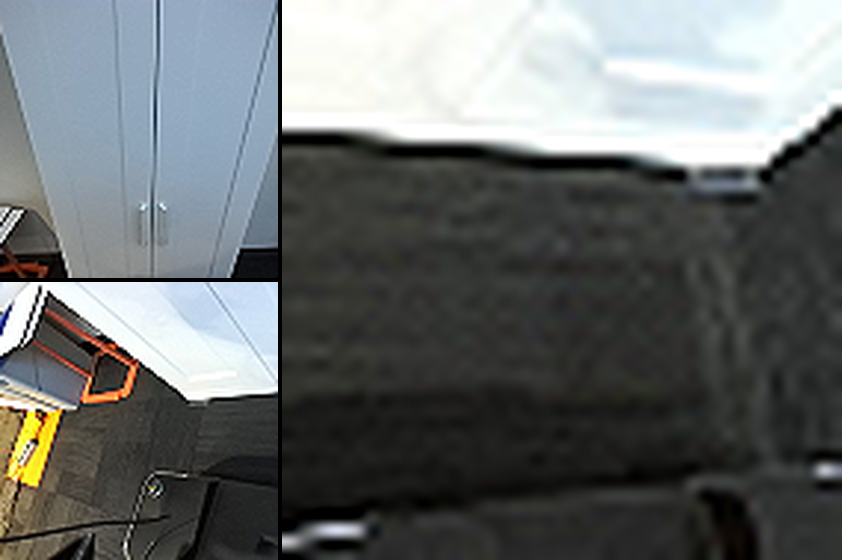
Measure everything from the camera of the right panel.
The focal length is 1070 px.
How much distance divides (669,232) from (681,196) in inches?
1.93

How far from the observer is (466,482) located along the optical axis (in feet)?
3.175

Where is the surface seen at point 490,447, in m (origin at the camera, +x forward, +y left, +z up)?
(0.989, 0.059, -0.149)

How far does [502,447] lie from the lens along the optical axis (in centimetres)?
99.3

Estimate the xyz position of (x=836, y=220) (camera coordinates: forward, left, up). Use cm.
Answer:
(126.4, -33.2, 7.2)

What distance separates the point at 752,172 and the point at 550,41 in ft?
1.290

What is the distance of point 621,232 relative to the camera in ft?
3.702

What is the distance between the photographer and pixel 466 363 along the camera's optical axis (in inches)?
39.63

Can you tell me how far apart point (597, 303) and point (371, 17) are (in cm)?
36.8

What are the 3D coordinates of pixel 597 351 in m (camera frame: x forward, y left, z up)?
(1.068, -0.038, -0.070)

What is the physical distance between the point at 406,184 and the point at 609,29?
25.6 cm

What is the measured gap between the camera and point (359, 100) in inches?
38.39

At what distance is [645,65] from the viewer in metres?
0.976

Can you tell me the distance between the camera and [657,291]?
3.681 ft

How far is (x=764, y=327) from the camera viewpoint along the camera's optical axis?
116.2 centimetres

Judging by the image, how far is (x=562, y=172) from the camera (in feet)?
3.689

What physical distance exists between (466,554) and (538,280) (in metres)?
0.427

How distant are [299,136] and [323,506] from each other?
1.078ft
